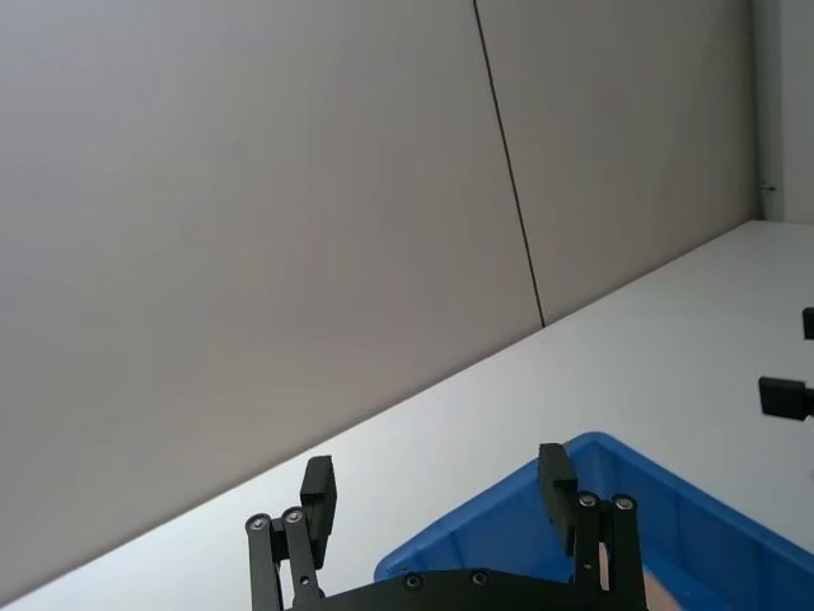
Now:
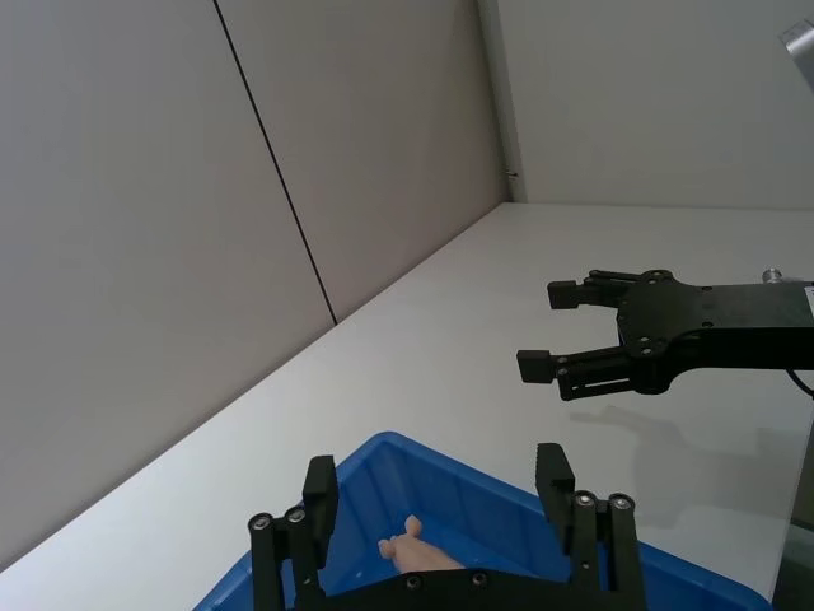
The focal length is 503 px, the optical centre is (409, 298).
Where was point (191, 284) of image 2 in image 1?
[420, 266]
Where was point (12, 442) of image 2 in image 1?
[271, 376]
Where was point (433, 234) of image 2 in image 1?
[662, 247]
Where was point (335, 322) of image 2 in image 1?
[543, 325]
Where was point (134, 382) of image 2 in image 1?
[362, 346]
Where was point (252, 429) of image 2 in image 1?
[455, 409]
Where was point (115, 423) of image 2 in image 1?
[342, 378]
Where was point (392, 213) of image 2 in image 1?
[619, 219]
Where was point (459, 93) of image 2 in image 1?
[715, 93]
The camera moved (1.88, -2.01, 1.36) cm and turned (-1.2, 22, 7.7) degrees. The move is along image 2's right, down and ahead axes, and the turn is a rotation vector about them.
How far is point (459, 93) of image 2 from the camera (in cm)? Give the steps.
Same point in image 1: (715, 93)
Lens distortion: small
Corrected for the turn = (715, 93) rotated by (1.2, -22, -7.7) degrees = (468, 85)
Parallax in x = 468 - 459 = 9 px, too small to triangulate
Estimated depth ≈ 77.0 cm
